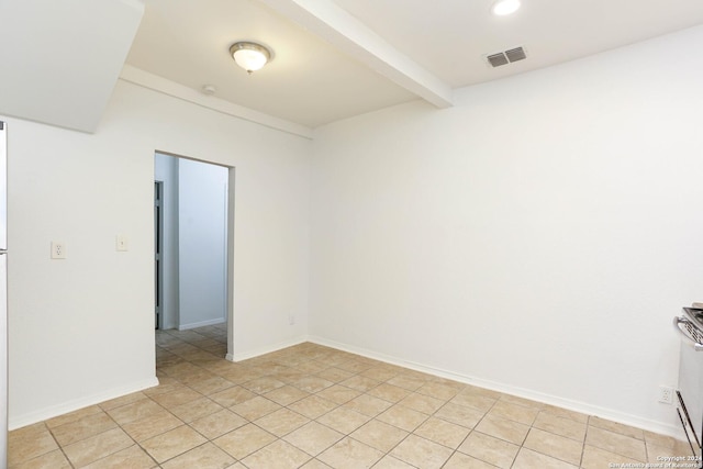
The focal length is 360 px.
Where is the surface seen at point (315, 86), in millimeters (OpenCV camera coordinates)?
(-306, -1273, 3104)

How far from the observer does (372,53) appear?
7.50ft

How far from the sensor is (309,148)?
4352 millimetres

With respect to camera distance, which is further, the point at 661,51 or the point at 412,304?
the point at 412,304

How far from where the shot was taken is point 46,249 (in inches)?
95.5

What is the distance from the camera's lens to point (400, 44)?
243 centimetres

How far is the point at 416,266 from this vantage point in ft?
11.1

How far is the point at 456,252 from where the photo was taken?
3139mm

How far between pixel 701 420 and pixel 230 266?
345 cm

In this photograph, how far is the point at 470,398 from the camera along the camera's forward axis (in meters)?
2.78

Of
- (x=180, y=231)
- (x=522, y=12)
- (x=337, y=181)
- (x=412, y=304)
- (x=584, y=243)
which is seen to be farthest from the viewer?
(x=180, y=231)

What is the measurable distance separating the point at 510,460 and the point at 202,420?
6.28ft

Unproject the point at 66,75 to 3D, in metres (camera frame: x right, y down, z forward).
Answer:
(-1.76, -0.98, 2.23)

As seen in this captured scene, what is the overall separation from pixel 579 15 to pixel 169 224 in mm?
4798

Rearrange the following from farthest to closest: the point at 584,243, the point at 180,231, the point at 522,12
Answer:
the point at 180,231 > the point at 584,243 > the point at 522,12

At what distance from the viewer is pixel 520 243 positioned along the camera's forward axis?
2812 mm

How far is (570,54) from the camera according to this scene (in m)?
2.51

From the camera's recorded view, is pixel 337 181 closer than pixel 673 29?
No

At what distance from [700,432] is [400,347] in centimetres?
230

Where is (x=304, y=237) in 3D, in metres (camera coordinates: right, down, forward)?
(-0.56, 0.04, 4.32)

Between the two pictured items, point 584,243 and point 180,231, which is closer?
point 584,243

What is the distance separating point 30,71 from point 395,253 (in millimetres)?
2952

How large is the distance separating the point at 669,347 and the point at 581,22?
2.07 meters
